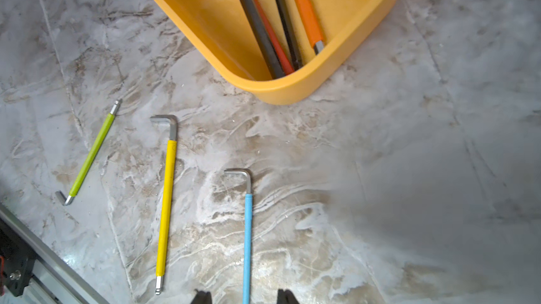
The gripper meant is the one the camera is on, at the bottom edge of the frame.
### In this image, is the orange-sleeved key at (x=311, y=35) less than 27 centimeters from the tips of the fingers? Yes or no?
Yes.

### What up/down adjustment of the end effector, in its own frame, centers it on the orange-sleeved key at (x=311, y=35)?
10.9 centimeters up.

